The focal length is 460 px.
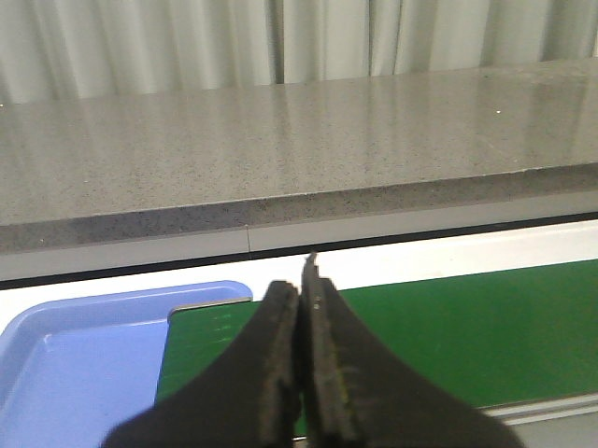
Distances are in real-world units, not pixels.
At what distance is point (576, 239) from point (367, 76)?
0.732 m

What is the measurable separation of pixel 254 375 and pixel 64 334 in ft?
1.731

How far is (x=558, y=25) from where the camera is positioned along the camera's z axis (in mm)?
1244

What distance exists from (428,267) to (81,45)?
98.0 centimetres

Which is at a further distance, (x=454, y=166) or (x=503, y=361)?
(x=454, y=166)

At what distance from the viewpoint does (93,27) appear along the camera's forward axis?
3.644ft

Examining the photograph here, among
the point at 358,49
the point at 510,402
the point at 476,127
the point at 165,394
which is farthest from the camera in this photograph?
the point at 358,49

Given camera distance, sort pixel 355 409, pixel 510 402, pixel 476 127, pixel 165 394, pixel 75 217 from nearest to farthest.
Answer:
pixel 355 409 < pixel 510 402 < pixel 165 394 < pixel 75 217 < pixel 476 127

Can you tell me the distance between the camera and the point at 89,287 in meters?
0.600

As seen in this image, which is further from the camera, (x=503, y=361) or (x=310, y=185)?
(x=310, y=185)

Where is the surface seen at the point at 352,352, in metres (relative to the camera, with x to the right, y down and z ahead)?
(0.009, 0.026, 0.080)

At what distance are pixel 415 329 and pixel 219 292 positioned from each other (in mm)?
234

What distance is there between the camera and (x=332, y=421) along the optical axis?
7.1 cm

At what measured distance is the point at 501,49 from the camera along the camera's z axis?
127.9 centimetres

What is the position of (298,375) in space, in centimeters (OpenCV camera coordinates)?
(0.0, 3.7, 9.9)

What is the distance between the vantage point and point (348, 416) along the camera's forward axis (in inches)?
2.52

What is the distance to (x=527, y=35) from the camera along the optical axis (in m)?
1.244

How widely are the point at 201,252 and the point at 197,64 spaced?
706 mm

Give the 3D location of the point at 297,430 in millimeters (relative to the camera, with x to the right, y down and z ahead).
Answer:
(-1, 86, 174)

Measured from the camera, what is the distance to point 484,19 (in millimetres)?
1186

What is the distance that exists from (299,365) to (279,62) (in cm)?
118.6

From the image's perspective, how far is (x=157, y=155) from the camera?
764 mm
